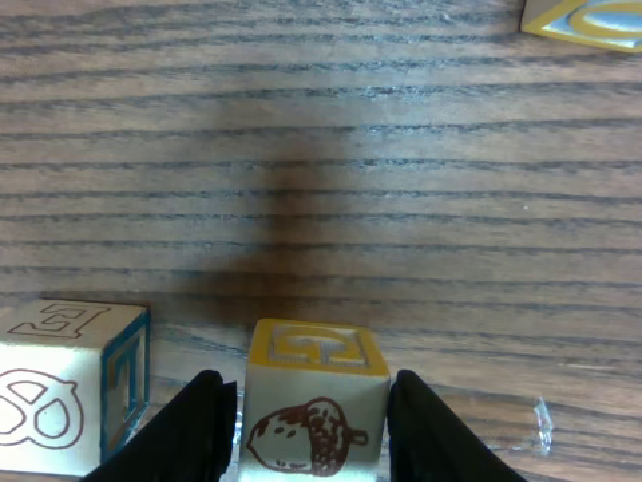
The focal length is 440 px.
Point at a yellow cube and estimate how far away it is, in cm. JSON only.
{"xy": [630, 26], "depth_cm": 9.2}
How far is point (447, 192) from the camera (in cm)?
11.2
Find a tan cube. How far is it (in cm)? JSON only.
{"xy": [317, 380], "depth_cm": 8.5}
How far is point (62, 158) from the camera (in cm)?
11.1
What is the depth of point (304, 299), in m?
0.12
